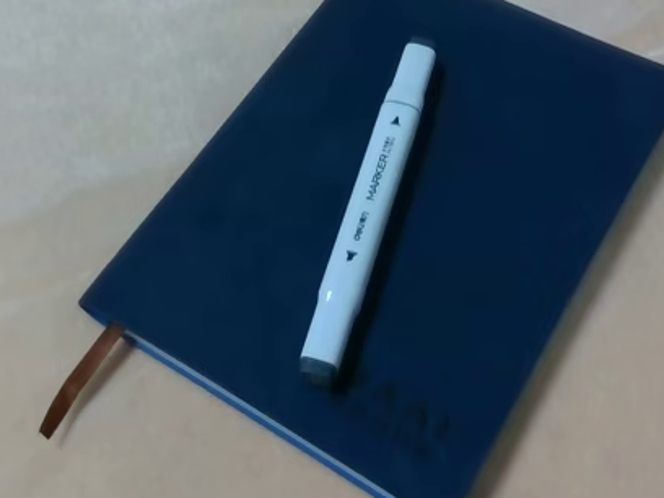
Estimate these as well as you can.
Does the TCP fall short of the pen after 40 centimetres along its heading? no
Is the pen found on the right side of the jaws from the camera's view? yes
